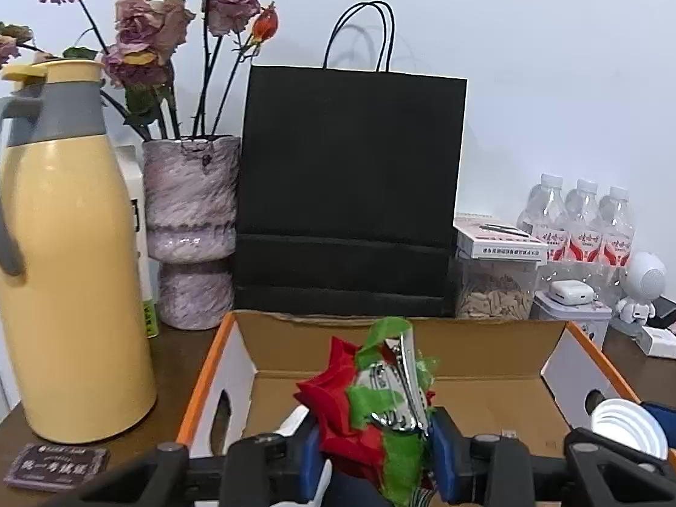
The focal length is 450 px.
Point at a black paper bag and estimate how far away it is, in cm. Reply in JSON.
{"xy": [352, 189], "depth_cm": 49.6}
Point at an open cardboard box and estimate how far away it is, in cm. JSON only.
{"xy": [489, 359], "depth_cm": 43.2}
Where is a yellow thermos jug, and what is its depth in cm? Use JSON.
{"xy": [68, 262], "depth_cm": 27.1}
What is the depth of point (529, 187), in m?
0.620
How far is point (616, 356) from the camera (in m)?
0.570
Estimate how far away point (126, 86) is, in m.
0.414
